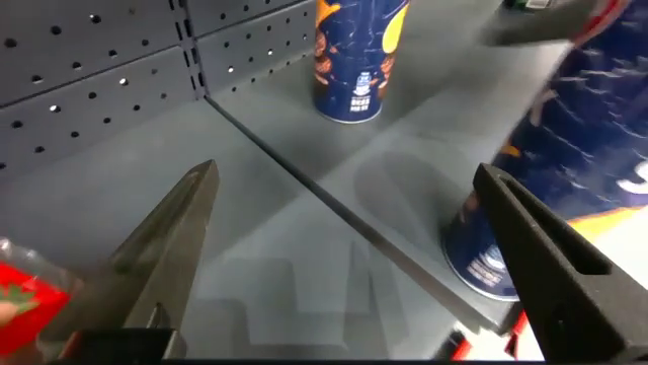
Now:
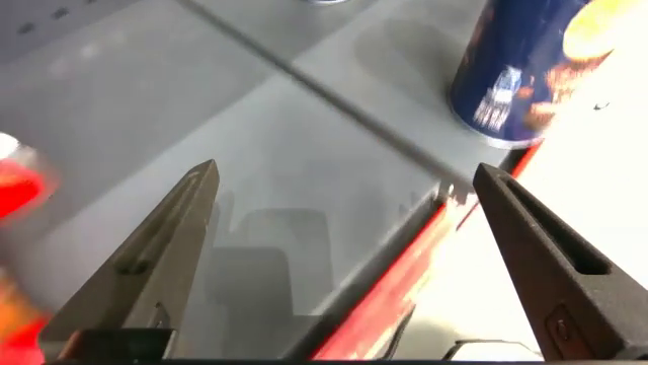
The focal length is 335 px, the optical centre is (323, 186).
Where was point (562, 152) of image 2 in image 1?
hidden
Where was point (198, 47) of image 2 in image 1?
[230, 159]
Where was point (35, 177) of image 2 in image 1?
[67, 296]
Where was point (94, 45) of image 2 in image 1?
[131, 151]
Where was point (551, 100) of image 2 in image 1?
hidden
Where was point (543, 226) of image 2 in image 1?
on the gripper
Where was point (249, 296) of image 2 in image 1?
out of view
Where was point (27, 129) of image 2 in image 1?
[62, 239]
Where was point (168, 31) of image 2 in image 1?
[202, 141]
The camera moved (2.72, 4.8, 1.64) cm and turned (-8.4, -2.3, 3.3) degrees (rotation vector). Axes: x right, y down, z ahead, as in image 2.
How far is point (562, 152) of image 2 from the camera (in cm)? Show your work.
Match in image 1: hidden, so can't triangulate
Depth by eye ≈ 23.8 cm
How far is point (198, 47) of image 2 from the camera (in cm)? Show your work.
Match in image 1: (230, 159)
Lens distortion: small
Corrected for the turn = (230, 159) rotated by (8.4, 2.3, -3.3) degrees = (240, 114)
Disparity in y = 114 - 47 = 67 px
Pixels from centre = 114 - 186 = -72 px
Depth = (focal length × move down - pixels from centre × move ahead) / disparity = (335 × 4.8 - (-72) × 1.64) / 67 = (1608 - (-118.08)) / 67 = 1726.08 / 67 = 25.8 cm
